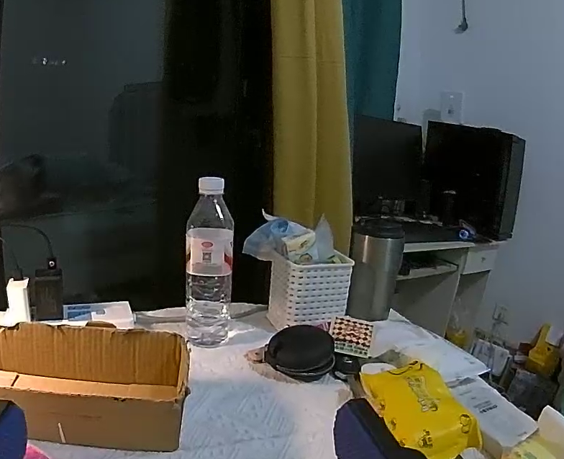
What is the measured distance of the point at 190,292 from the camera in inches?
22.28

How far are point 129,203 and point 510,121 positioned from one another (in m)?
1.766

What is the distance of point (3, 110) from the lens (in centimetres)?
78.4

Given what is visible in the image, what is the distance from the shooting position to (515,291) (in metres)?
1.961

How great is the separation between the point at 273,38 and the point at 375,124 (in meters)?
0.718

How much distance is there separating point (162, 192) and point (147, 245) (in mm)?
144

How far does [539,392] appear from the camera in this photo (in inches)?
64.80

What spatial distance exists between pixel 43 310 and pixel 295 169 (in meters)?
0.770

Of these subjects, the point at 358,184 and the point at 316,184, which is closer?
the point at 316,184

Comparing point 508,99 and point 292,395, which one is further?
point 508,99

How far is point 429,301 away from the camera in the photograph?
1702 mm

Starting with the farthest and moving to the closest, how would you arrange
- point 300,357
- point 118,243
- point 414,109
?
point 414,109 > point 118,243 > point 300,357

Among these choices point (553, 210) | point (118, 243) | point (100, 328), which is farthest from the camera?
point (553, 210)

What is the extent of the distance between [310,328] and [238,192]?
0.726 metres

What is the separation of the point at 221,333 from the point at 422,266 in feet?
3.854

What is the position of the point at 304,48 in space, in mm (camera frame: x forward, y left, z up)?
(1089, -77, 467)

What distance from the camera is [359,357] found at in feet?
1.819

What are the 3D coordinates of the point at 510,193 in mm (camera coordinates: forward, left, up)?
(1726, -993, 175)

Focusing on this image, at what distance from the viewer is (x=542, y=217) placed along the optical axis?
6.048ft

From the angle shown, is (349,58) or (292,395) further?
(349,58)

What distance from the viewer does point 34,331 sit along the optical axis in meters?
0.428

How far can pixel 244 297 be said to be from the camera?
4.119ft

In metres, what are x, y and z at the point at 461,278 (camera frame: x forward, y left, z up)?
(1.812, -0.790, -0.188)
